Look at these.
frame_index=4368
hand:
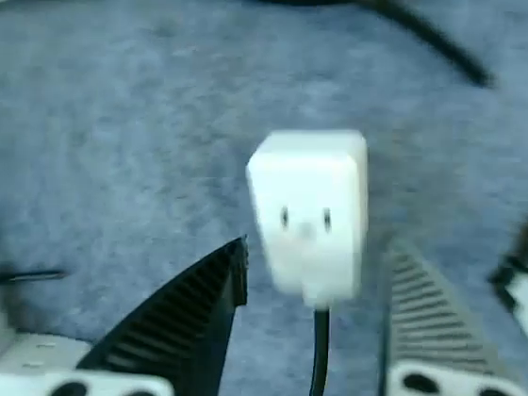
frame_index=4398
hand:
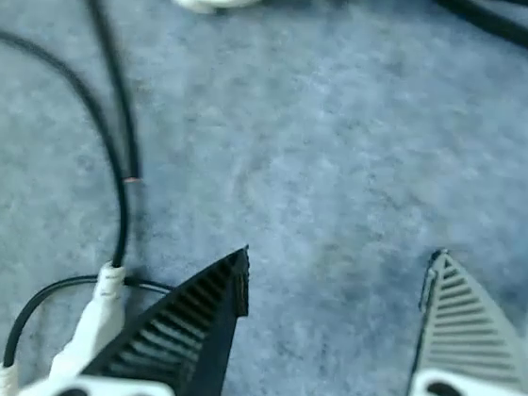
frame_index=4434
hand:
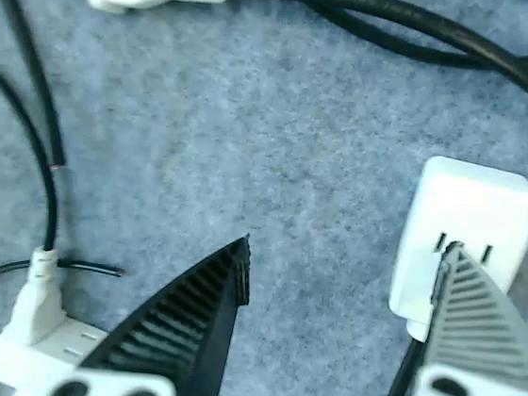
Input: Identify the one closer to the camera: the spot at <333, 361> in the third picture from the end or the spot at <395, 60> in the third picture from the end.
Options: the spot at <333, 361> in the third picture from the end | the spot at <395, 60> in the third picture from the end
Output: the spot at <395, 60> in the third picture from the end
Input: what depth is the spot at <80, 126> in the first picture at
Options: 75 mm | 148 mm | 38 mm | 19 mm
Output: 148 mm
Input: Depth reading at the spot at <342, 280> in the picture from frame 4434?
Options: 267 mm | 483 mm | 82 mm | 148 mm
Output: 148 mm
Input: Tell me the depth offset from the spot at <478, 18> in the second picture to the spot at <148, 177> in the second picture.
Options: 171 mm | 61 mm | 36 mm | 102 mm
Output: 61 mm
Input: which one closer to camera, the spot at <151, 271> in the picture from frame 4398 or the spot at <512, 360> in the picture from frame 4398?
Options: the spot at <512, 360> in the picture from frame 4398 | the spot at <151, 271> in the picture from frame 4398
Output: the spot at <512, 360> in the picture from frame 4398
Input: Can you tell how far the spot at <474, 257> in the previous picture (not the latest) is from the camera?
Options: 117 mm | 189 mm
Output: 117 mm
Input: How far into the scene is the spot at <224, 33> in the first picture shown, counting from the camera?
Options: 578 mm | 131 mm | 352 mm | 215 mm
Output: 131 mm
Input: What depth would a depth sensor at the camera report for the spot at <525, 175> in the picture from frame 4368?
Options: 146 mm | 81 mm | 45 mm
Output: 146 mm
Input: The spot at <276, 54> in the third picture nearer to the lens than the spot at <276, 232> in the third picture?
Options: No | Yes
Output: Yes
